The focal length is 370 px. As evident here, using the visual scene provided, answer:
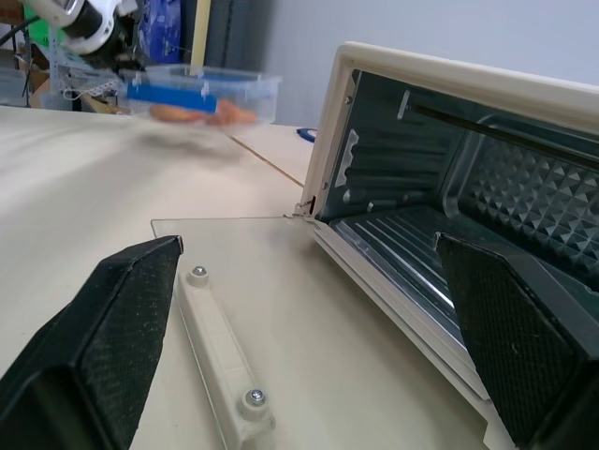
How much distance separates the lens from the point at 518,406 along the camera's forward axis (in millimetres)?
67

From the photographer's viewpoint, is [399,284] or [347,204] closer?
[399,284]

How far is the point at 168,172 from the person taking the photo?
1.533 ft

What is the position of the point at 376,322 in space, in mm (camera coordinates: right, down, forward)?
(62, 76, 283)

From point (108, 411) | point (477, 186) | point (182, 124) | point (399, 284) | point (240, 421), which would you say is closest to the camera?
point (108, 411)

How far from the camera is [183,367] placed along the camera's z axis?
0.699 ft

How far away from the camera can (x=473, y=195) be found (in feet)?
1.382

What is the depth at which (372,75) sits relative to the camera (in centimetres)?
31.4

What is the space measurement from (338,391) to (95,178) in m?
0.346

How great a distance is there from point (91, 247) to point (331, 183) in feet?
0.708

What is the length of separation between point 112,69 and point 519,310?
1.885 feet

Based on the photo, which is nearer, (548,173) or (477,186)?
(548,173)

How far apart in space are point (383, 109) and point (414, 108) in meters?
0.038

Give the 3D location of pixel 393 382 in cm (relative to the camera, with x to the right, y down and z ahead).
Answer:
(6.2, 10.0, 23.4)

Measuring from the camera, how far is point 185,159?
0.523 m

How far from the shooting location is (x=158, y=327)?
0.272 feet

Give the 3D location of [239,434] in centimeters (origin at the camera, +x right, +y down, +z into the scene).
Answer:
(-2.7, 9.9, 17.3)

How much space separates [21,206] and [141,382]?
0.337 metres

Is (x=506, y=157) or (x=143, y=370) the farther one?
(x=506, y=157)

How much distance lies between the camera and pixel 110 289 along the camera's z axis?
0.066 meters

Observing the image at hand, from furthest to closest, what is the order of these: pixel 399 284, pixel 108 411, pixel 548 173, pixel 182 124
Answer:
1. pixel 182 124
2. pixel 548 173
3. pixel 399 284
4. pixel 108 411

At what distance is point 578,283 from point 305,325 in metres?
0.252

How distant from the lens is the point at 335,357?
0.244 meters
